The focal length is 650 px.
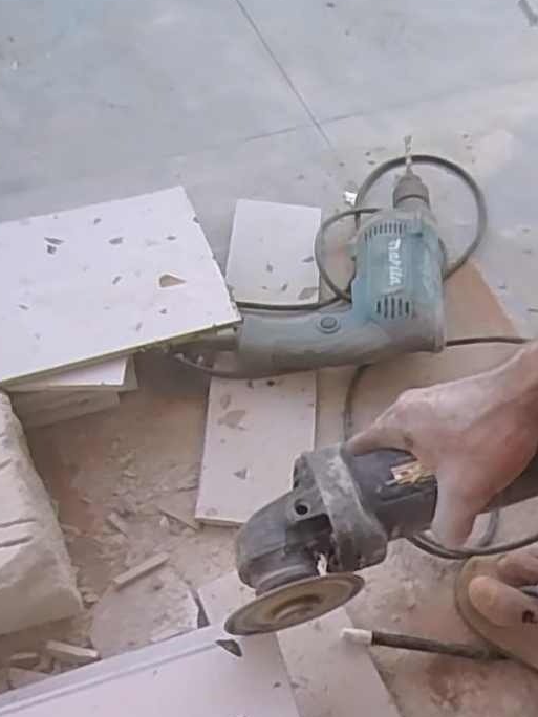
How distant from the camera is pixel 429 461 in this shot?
41.1 centimetres

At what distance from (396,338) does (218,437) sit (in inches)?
7.29

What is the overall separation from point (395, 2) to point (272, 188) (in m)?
0.481

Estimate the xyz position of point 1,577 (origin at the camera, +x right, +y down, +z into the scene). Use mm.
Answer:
(-181, 148, 441)

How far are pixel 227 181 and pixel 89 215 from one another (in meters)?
0.212

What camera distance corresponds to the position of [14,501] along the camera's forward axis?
46.6 cm

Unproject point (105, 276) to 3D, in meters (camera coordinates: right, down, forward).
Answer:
(-0.149, -0.075, 0.595)

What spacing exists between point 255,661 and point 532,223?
24.11 inches

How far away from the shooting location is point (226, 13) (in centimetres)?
100.7

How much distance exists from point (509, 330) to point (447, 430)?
1.012ft

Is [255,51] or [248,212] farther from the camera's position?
[255,51]

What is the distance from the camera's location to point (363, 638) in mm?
498

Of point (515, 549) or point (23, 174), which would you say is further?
point (23, 174)

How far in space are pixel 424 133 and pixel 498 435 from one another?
1.942ft

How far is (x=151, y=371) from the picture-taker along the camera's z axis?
62.4 centimetres

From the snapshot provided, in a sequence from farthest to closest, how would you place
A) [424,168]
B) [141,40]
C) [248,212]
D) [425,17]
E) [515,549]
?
[425,17], [141,40], [424,168], [248,212], [515,549]

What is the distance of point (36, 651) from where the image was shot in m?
0.495

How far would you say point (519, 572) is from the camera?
0.526 metres

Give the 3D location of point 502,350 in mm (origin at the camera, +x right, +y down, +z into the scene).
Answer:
(220, -7, 619)

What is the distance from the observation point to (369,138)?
85.6 centimetres

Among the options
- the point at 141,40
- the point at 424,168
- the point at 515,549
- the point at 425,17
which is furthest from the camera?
the point at 425,17

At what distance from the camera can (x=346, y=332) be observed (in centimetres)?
60.4

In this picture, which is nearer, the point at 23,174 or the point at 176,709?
the point at 176,709
